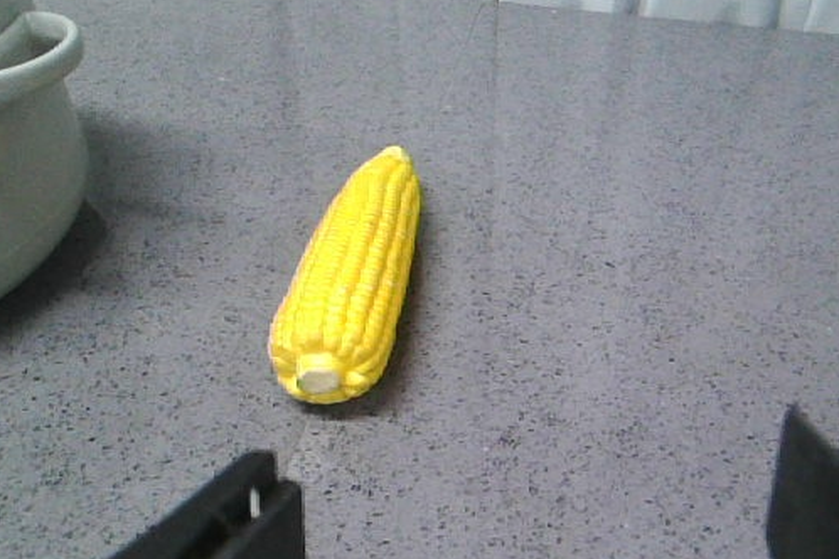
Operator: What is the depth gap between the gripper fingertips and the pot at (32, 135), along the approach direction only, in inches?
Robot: 10 in forward.
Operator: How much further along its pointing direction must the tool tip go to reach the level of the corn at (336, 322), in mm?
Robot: Around 203 mm forward.
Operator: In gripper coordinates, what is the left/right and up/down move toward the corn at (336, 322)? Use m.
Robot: It's 0.08 m to the left and 0.06 m down in the gripper's frame.
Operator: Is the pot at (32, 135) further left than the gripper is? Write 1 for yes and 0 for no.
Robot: 1
